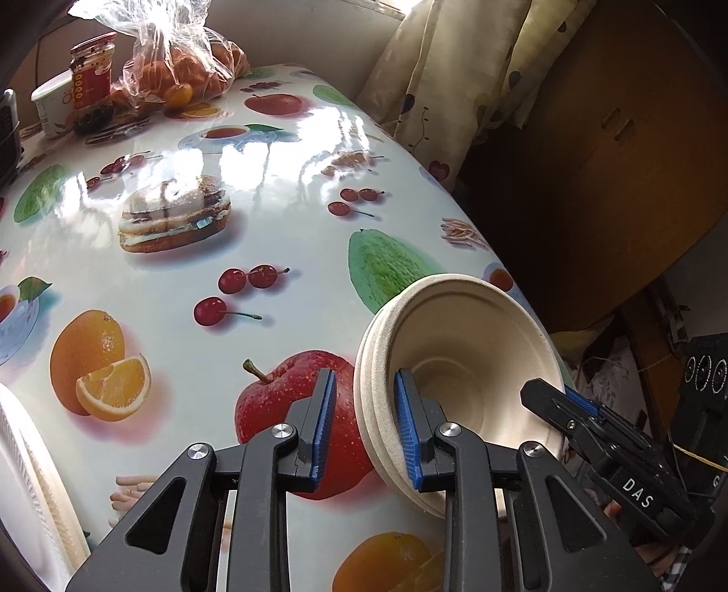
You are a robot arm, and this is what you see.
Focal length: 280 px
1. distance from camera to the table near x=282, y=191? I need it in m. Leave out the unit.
0.218
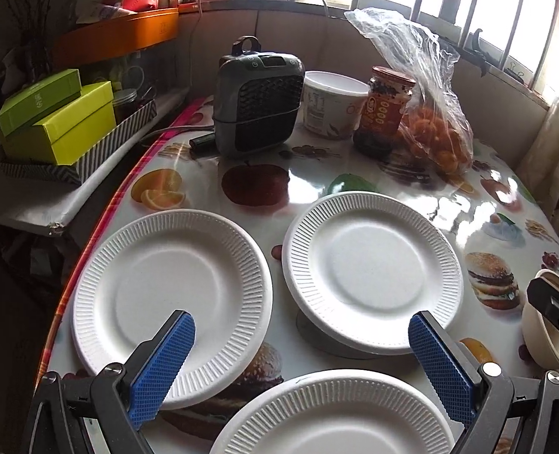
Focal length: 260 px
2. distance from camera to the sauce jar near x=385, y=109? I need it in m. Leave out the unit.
0.317
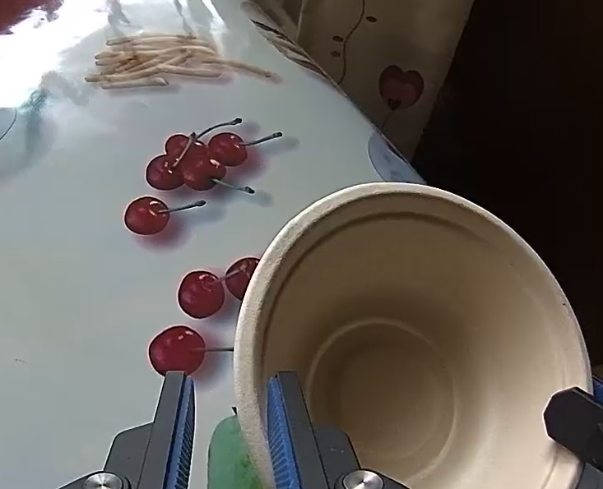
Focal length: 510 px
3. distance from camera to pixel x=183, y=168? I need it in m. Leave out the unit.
0.210
